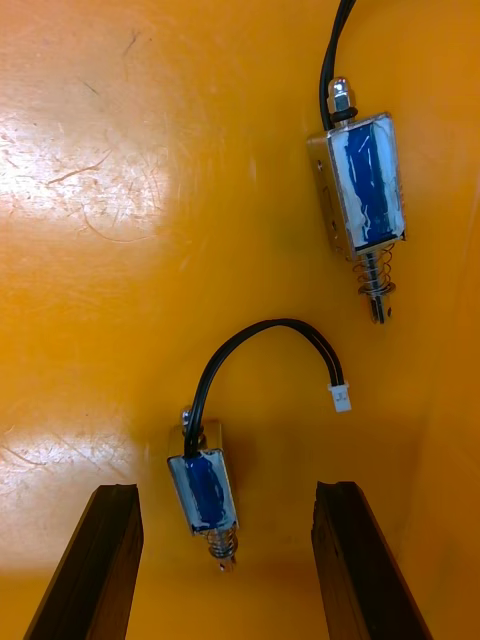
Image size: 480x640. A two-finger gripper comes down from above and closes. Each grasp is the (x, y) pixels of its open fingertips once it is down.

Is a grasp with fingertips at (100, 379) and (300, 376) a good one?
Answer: No

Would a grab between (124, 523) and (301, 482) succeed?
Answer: Yes

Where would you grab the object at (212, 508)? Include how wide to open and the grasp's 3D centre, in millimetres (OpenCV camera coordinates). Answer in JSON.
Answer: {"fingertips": [[146, 500], [268, 474]], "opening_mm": 39, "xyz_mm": [-7, 55, 122]}

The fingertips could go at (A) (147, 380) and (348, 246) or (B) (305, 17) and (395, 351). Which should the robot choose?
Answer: B

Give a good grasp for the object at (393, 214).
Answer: [[281, 221], [423, 171]]

